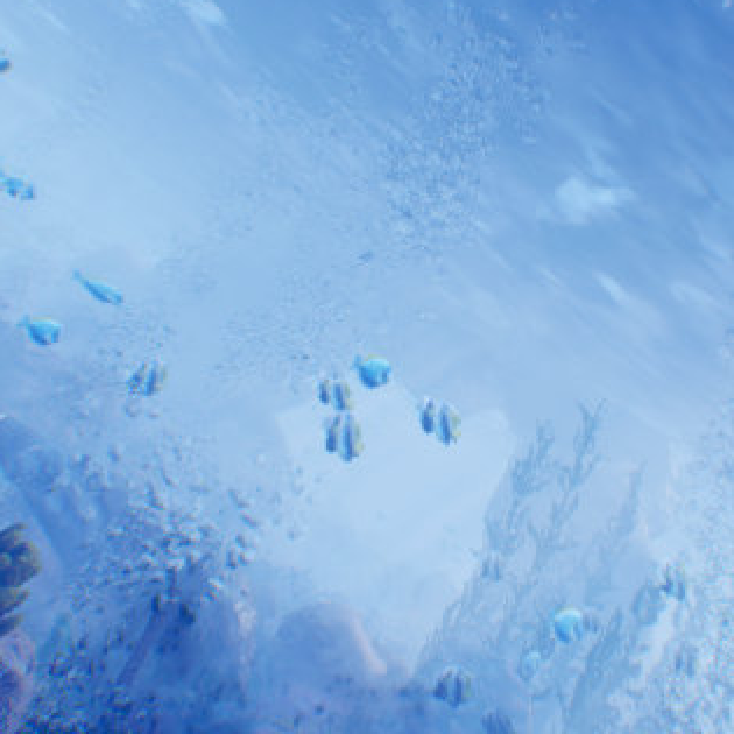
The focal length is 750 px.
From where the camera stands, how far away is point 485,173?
1975 cm

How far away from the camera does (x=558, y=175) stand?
17703mm

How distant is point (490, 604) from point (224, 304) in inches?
764

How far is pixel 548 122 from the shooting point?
15940 millimetres

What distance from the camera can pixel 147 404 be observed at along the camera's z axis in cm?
3338

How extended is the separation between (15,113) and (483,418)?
33978 mm

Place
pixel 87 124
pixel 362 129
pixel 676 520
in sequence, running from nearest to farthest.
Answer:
1. pixel 362 129
2. pixel 87 124
3. pixel 676 520

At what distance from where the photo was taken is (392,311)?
106ft

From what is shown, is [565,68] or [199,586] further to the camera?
[565,68]

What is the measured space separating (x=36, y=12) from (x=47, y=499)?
2368cm

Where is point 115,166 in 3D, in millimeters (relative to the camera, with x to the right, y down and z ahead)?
(-14002, -11700, 44183)

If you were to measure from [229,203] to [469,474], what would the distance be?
48569 millimetres

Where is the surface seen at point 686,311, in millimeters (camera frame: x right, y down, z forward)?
(9120, -1619, 20055)

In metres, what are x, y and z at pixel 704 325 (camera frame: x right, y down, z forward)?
(9.71, -1.23, 20.15)

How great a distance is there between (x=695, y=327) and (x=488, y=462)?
148 ft

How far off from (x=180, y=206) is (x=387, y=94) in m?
27.2

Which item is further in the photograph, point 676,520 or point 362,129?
point 676,520

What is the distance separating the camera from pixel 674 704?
40.0 feet

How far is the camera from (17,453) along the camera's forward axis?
1278cm

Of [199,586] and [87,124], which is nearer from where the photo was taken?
[199,586]

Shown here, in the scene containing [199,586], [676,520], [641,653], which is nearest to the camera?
[199,586]

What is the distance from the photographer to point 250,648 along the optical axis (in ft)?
41.9

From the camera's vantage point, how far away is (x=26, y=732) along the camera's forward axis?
786 centimetres
